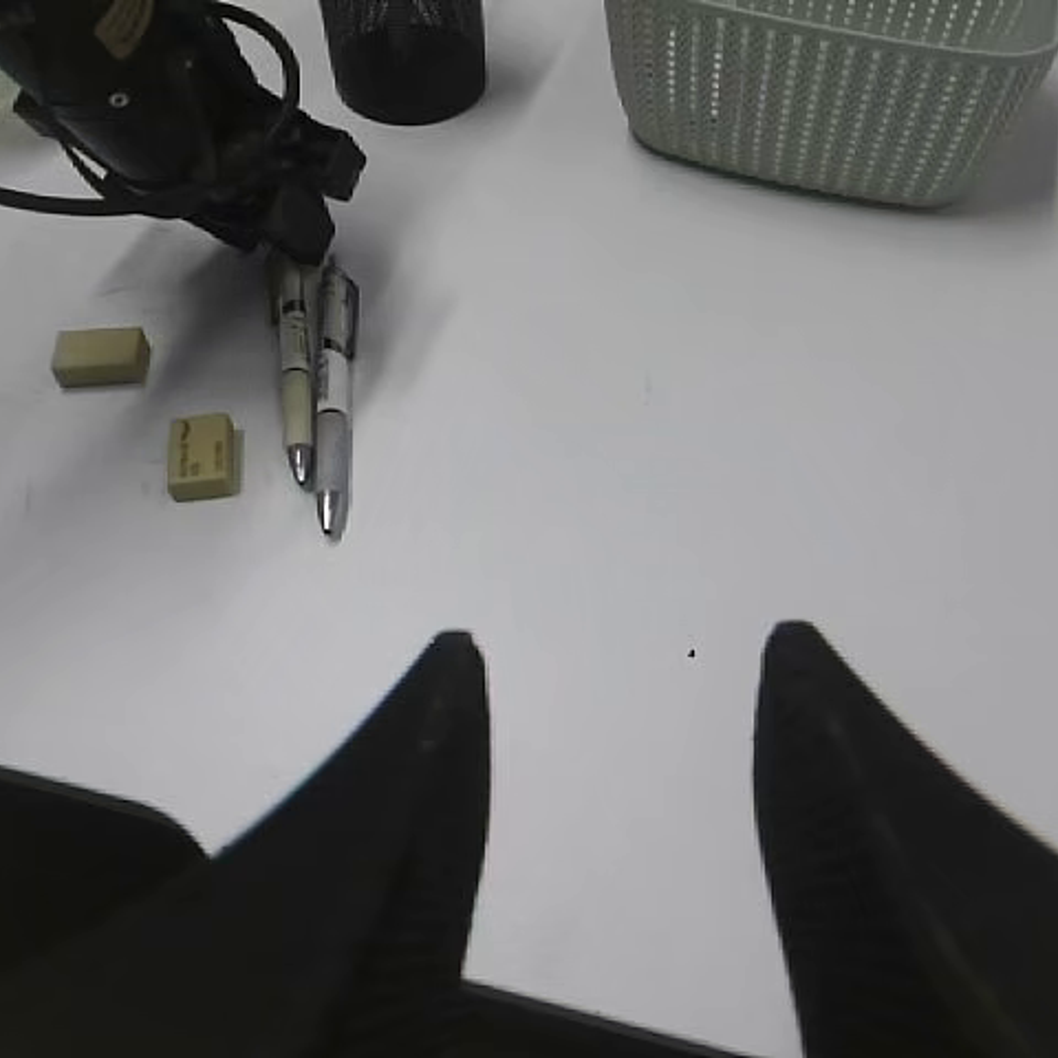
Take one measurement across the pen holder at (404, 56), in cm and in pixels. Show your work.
True size ≈ 7.2 cm
Opposite edges: (331, 62), (486, 62)
Size in the image = 486 - 331 = 155 px
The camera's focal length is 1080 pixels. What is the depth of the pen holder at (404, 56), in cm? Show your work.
Distance = focal length · true size / size in the image = 1080 · 7.2 / 155 = 50.2 cm
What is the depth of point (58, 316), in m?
0.438
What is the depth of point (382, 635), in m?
0.360
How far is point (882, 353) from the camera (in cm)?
44.3
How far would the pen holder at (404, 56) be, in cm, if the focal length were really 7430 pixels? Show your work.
Distance = focal length · true size / size in the image = 7430 · 7.2 / 155 = 345.1 cm
